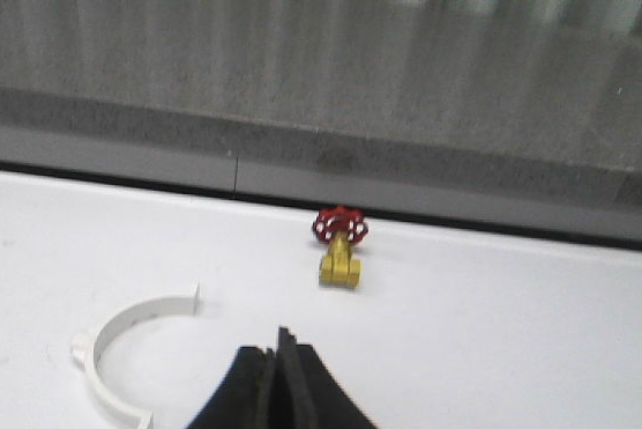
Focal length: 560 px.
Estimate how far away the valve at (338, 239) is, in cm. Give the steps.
Physical span ≈ 7.3 cm
Opposite edges: (332, 284), (343, 206)
Span in the image = √((343 − 332)² + (284 − 206)²) = 79 px
Depth = focal length × physical span ÷ span in the image = 560 × 7.3 ÷ 79 = 51.7 cm
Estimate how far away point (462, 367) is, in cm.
43.9
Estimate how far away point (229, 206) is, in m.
0.59
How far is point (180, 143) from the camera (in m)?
0.57
